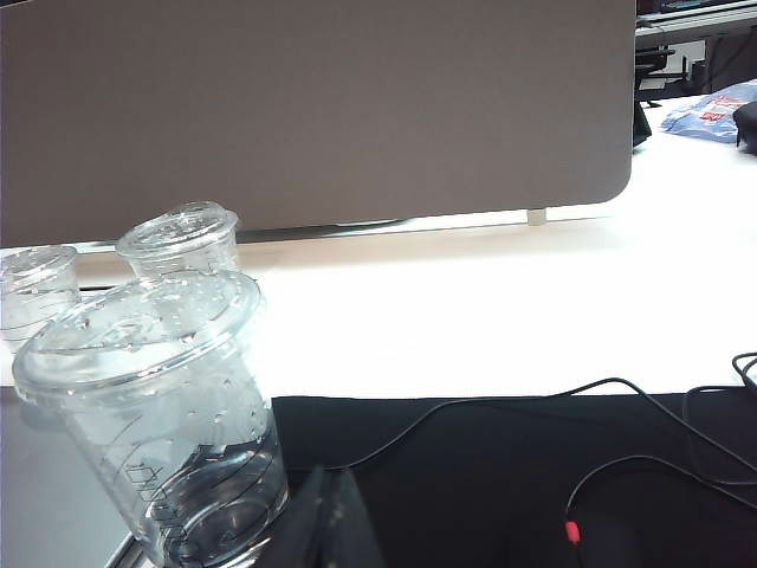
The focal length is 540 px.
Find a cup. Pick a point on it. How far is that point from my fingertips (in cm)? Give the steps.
Where the fingertips would meet: pixel (335, 491), depth ≈ 9.6 cm
Cup: pixel (193, 237), depth ≈ 40.3 cm
Forward = object depth - fingertip depth = 40.3 - 9.6 = 30.7 cm
Right of the fingertips ≈ -13.5 cm
Down from the fingertips ≈ -7.1 cm
Total distance = √(forward² + right² + down²) = √(30.7² + (-13.5)² + (-7.1)²) = 34.3 cm
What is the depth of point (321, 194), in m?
0.673
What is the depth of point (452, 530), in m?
0.273
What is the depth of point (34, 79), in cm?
67.1
